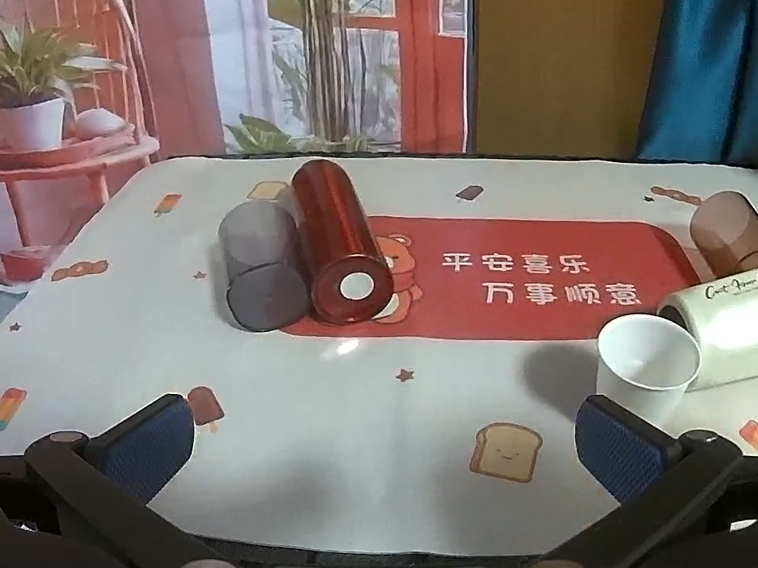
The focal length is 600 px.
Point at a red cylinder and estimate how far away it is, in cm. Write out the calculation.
Location: (350, 278)
Endpoints: (301, 248), (371, 234)
Size in the image = √((371 - 301)² + (248 - 234)²) = 71 px
Physical size ≈ 5.6 cm
Distance = focal length · physical size / size in the image = 600 · 5.6 / 71 = 47.3 cm
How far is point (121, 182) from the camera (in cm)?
90.0
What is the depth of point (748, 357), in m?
0.340
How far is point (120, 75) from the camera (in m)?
0.813
